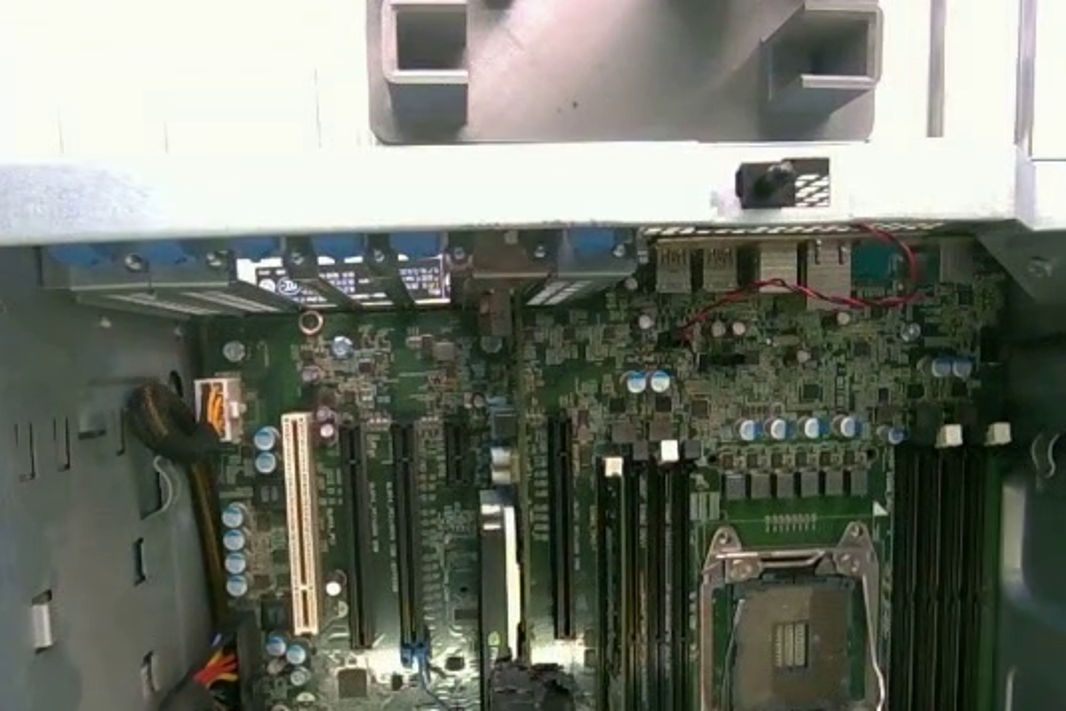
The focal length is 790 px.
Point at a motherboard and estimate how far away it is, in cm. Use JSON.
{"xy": [690, 490], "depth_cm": 31.4}
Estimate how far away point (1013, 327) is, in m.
0.313
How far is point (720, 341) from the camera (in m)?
0.311
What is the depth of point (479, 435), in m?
0.312
